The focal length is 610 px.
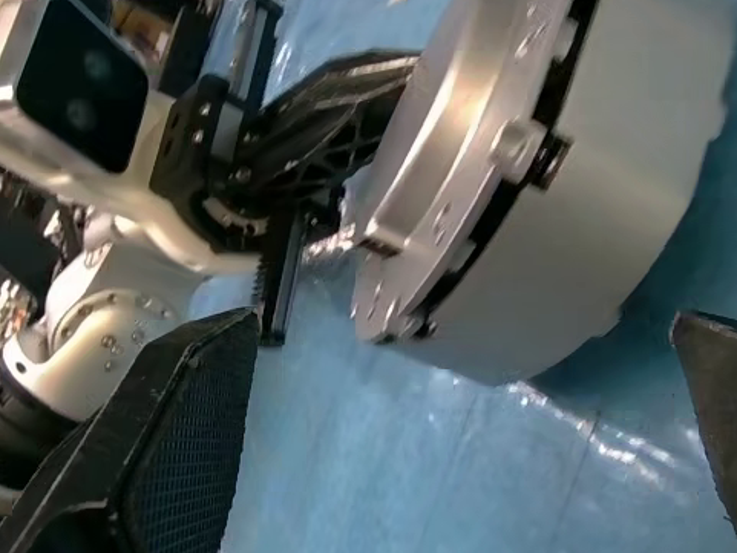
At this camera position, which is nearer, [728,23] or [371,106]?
[728,23]

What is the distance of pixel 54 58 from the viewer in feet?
0.536

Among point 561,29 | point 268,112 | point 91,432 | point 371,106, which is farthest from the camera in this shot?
point 268,112

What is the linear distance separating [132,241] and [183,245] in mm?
45

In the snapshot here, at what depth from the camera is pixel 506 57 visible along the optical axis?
0.314 feet

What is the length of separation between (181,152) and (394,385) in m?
0.100

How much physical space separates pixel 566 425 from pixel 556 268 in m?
0.057

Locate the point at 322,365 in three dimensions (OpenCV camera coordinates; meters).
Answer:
(-0.018, 0.036, 0.249)

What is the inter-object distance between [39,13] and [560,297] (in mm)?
152

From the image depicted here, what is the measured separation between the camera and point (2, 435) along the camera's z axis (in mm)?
242

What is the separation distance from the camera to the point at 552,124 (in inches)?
3.35

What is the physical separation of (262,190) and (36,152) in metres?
0.063

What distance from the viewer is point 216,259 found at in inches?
8.12

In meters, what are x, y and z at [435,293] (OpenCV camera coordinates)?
(0.012, 0.003, 0.104)

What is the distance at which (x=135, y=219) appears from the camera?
0.662 ft

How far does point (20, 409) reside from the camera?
0.239 m

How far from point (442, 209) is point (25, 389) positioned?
205mm

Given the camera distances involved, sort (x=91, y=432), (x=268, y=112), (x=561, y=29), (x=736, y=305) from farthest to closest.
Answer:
(x=268, y=112), (x=736, y=305), (x=561, y=29), (x=91, y=432)

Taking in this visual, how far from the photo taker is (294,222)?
0.649 ft

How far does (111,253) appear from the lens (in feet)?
0.771

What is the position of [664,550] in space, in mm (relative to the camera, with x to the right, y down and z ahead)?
(54, 50, 108)

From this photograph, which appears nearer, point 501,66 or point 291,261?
point 501,66

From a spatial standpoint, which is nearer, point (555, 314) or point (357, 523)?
point (555, 314)
